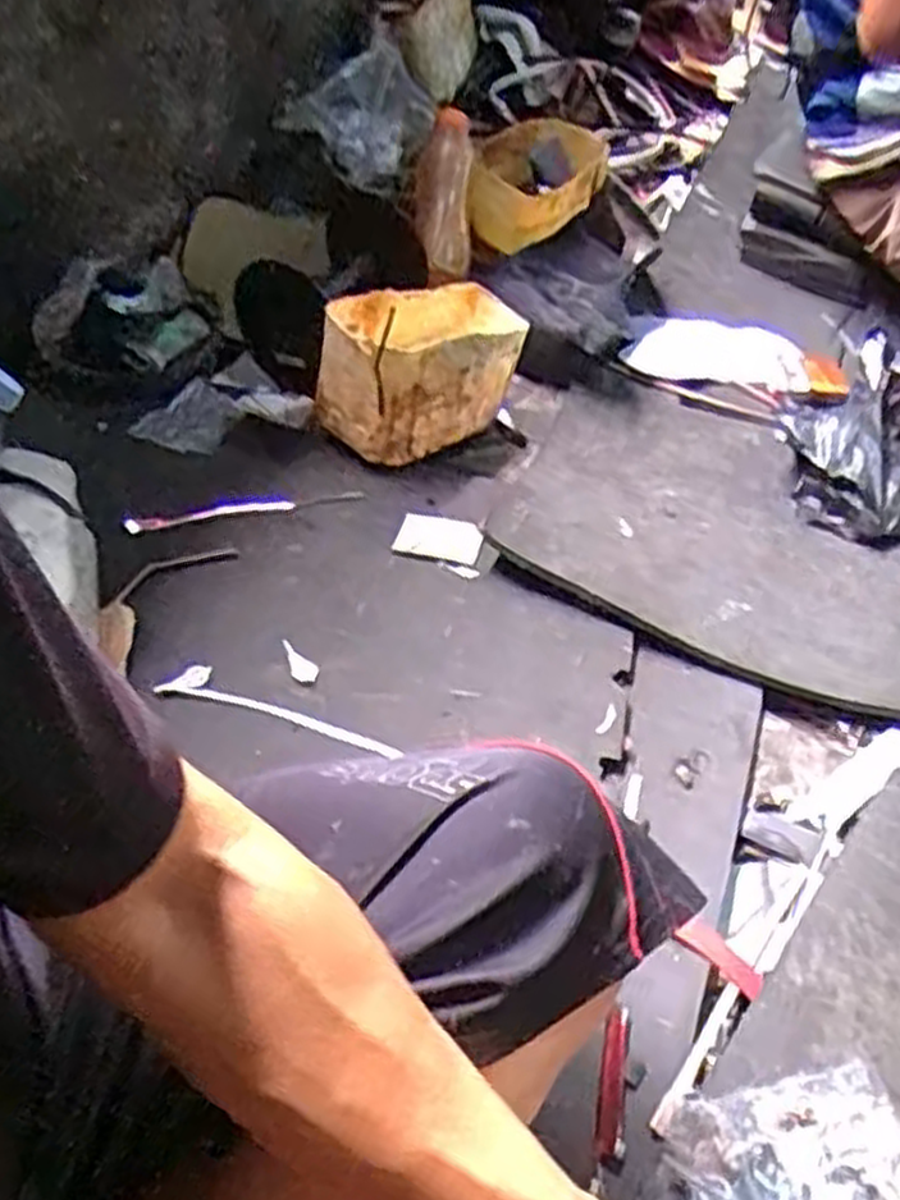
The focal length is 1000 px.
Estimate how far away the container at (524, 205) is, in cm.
122.3
